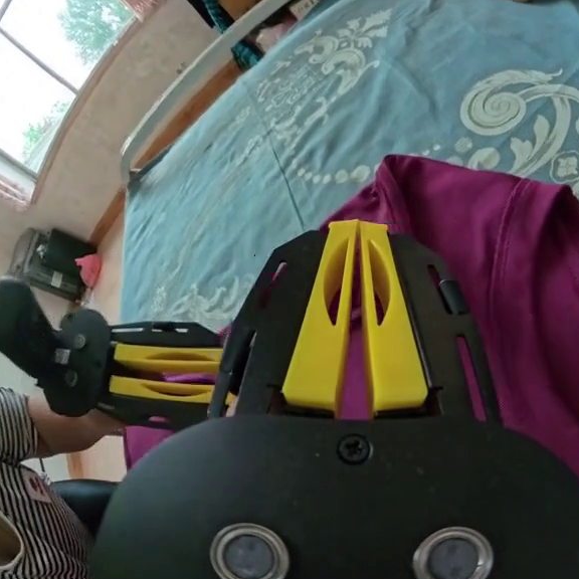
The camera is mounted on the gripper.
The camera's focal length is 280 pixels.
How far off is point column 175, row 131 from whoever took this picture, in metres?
Around 2.611 m
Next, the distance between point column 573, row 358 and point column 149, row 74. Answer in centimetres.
Around 324.0 cm
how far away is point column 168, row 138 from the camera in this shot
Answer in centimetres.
Around 266.8 cm
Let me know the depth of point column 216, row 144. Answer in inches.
Around 19.0 in
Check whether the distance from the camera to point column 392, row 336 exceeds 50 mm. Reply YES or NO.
YES
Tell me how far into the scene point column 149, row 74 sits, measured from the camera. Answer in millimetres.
Around 2085 mm
